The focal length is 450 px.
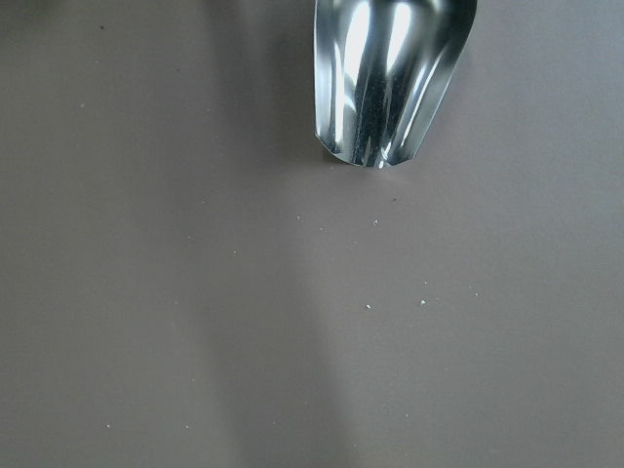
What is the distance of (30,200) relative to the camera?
0.348 m

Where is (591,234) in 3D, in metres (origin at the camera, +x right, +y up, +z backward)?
(0.193, -0.001, -0.312)

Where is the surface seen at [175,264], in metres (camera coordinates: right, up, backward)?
(-0.105, -0.024, -0.342)

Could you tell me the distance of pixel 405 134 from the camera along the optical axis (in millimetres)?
295

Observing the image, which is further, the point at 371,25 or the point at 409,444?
the point at 409,444

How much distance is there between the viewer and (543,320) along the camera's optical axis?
32.1 cm

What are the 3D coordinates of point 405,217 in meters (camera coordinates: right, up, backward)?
(0.066, 0.011, -0.323)

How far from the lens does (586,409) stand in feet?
1.067

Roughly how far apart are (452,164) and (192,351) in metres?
0.239

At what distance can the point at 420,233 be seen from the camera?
12.71 inches

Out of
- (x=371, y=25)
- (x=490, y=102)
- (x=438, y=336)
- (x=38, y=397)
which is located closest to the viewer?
(x=371, y=25)

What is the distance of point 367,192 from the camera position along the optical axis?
12.73 inches

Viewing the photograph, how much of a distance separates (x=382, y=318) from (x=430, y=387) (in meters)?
0.063

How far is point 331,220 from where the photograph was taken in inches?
12.91

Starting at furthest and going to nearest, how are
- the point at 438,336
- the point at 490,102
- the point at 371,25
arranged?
the point at 438,336, the point at 490,102, the point at 371,25

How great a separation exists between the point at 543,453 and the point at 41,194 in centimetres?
42.6

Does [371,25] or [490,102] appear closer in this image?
[371,25]

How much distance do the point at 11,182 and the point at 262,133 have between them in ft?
0.661

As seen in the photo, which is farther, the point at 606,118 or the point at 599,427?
the point at 599,427

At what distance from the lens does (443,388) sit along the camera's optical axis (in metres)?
0.333

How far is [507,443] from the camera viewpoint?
33.3 cm

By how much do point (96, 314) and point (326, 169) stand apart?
21.2 centimetres

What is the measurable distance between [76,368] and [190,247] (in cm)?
13.8
